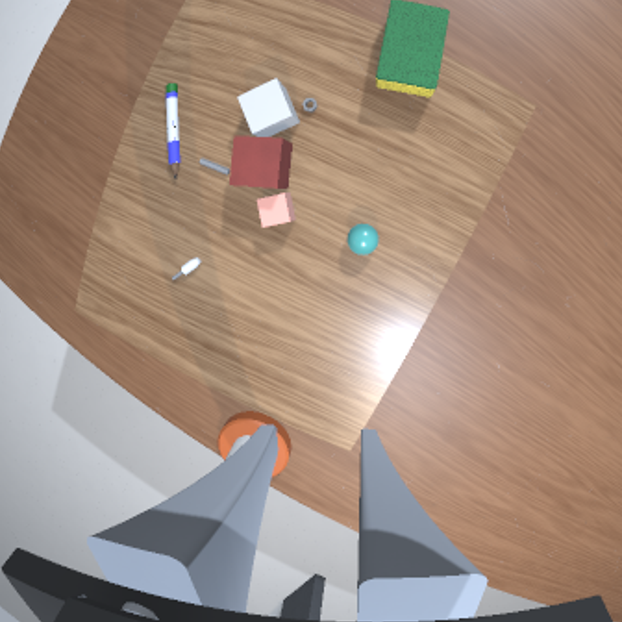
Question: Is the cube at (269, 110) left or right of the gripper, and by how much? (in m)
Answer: 0.076 m to the left

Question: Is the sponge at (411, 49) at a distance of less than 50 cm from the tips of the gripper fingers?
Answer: yes

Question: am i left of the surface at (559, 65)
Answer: yes

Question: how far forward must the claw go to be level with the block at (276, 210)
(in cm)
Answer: 30.2 cm

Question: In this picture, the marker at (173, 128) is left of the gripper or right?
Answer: left

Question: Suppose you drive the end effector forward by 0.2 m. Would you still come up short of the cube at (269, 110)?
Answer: yes

